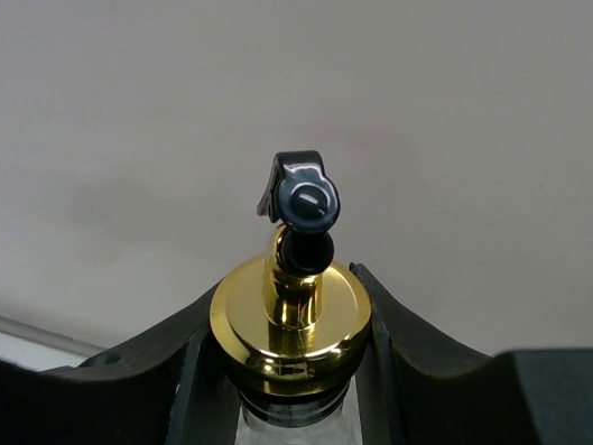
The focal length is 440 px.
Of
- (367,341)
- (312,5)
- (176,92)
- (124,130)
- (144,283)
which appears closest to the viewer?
(367,341)

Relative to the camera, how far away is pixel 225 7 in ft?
0.957

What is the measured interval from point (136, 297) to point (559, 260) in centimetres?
44.4

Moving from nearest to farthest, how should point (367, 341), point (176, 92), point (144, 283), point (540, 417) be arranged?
point (540, 417) < point (367, 341) < point (176, 92) < point (144, 283)

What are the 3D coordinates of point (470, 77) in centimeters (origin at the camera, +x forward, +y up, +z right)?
(27.0, 9.1, 10.9)

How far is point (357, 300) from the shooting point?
0.108 m

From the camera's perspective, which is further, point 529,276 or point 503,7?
point 529,276

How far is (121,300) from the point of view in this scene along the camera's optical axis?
0.546 m

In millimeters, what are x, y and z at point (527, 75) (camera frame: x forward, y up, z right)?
(259, 89, 140)

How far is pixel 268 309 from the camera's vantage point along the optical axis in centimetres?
9.8

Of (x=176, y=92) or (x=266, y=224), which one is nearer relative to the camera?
(x=176, y=92)

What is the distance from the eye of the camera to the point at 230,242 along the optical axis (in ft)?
1.401

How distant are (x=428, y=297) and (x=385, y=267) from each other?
50mm

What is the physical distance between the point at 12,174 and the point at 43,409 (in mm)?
496

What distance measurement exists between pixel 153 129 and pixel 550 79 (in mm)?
294

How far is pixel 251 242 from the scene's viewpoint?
41.9 cm

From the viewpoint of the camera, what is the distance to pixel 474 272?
362mm

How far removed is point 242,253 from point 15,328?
0.436m

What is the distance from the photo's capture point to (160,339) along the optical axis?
88mm

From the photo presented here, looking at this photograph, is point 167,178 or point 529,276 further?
point 167,178

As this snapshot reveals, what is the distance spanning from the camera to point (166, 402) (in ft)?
0.214

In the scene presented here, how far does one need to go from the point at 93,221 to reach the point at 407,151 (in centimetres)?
33.3

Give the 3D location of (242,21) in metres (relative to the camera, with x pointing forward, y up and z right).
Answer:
(0.295, 0.134, -0.036)
